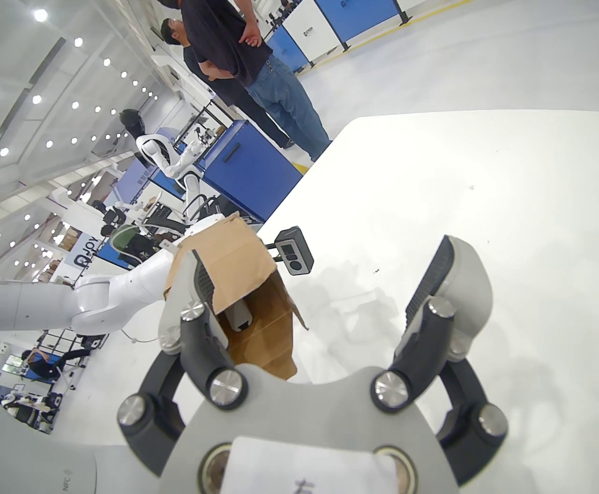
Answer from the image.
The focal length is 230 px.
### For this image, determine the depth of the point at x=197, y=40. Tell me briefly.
The point at x=197, y=40 is at a depth of 130.8cm.

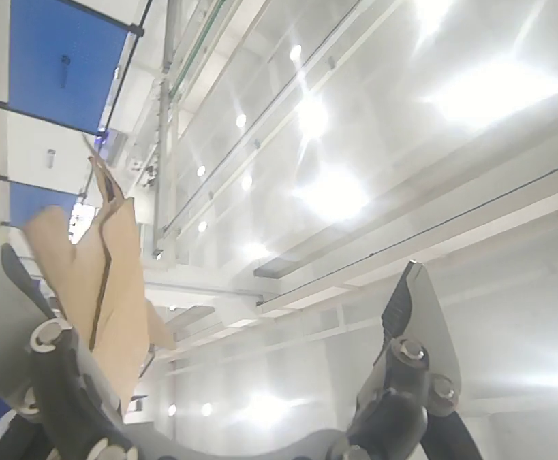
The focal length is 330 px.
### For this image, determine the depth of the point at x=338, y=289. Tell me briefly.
The point at x=338, y=289 is at a depth of 575.9cm.

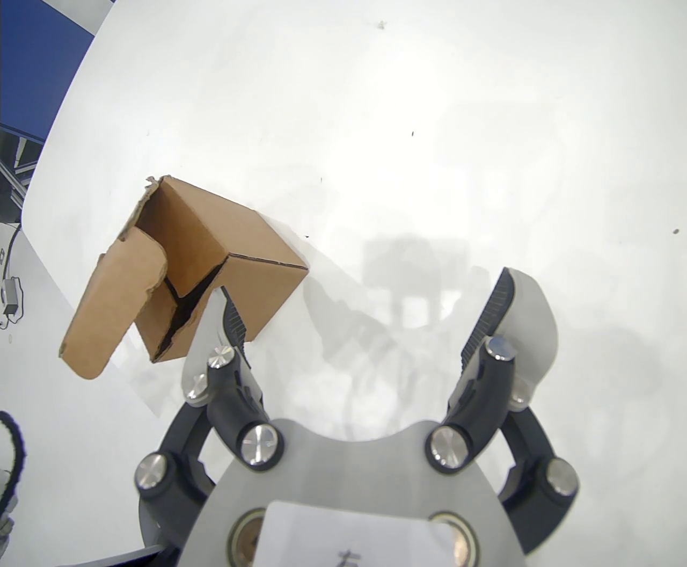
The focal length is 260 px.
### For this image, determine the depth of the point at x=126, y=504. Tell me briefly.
The point at x=126, y=504 is at a depth of 24.7cm.

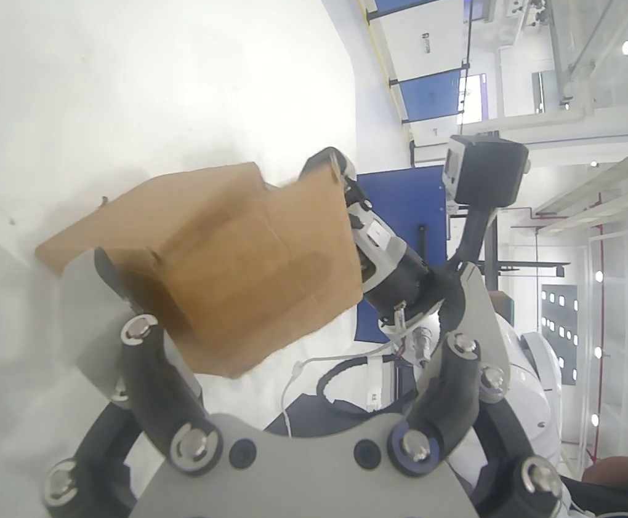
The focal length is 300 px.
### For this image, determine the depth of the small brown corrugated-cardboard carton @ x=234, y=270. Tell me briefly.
The small brown corrugated-cardboard carton @ x=234, y=270 is at a depth of 11.3cm.

